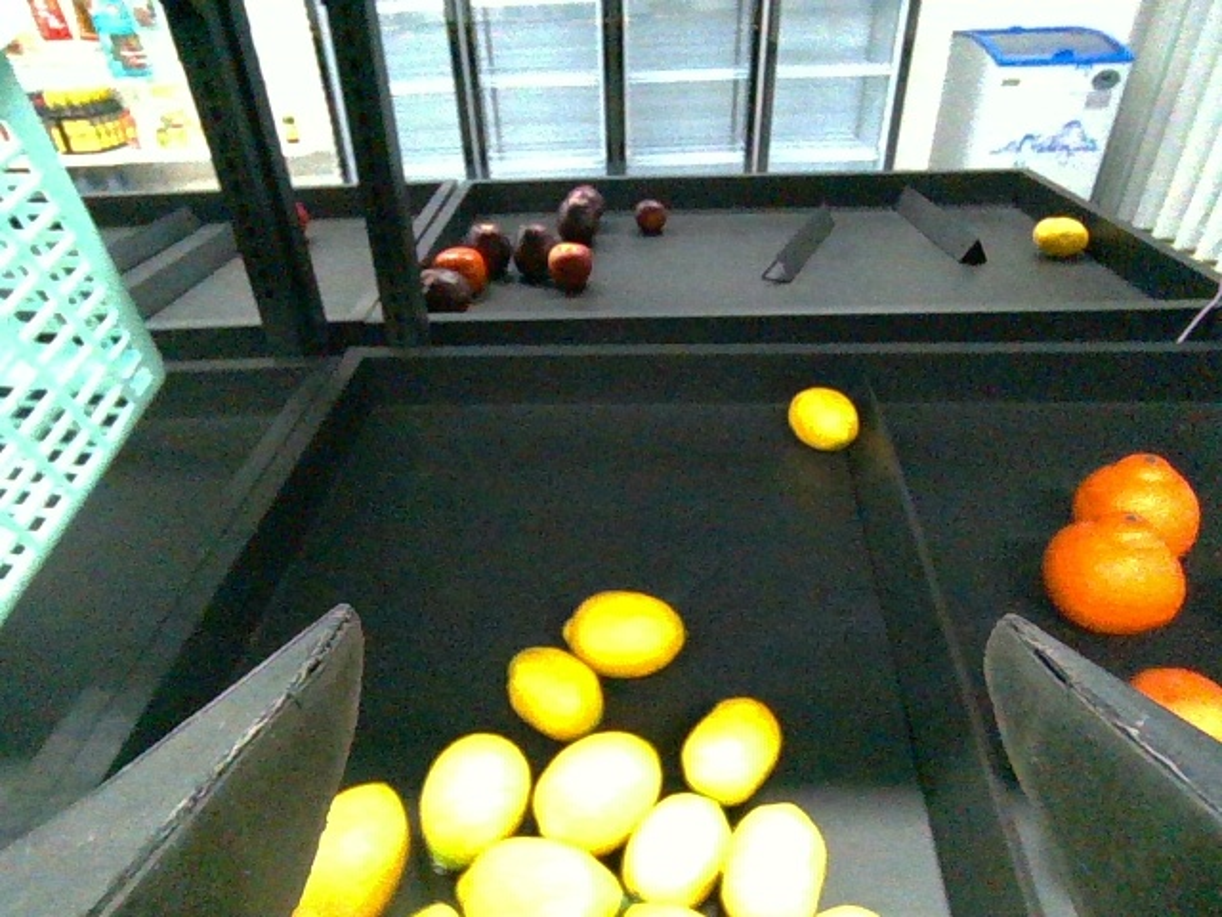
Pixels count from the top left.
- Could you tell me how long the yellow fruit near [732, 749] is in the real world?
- Approximately 7.7 centimetres
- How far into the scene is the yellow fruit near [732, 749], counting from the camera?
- Approximately 50.5 centimetres
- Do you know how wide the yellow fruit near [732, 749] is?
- Approximately 5.5 centimetres
